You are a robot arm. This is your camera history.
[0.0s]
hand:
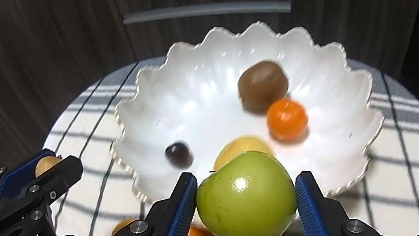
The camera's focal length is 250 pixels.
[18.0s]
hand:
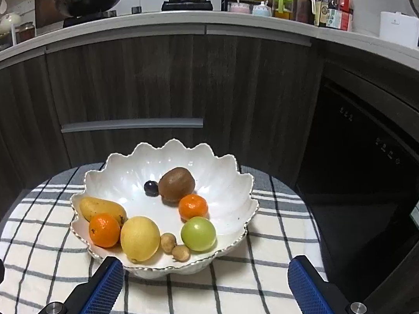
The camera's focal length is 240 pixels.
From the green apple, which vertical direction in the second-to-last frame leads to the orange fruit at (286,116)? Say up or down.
up
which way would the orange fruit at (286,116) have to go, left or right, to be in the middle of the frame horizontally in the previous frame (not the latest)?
left
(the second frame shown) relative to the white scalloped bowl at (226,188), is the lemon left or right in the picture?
left
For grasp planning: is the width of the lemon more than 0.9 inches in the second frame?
yes
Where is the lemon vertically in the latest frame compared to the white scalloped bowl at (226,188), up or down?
down
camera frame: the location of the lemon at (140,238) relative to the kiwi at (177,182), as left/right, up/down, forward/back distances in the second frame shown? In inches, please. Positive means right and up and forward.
[-1.5, -3.0, -3.6]
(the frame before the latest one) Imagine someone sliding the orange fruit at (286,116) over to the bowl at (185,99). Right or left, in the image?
left
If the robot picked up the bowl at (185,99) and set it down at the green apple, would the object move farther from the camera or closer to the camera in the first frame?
closer
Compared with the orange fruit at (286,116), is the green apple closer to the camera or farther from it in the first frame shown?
closer
